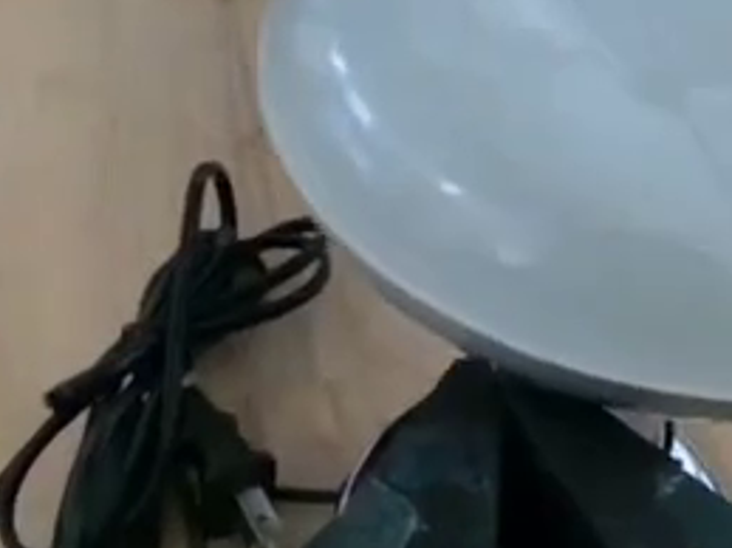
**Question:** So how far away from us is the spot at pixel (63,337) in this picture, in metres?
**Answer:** It's about 0.282 metres away.

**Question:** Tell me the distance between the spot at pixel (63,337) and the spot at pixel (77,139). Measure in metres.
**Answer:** Around 0.087 metres, point to point.

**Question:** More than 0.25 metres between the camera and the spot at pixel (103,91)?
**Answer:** Yes

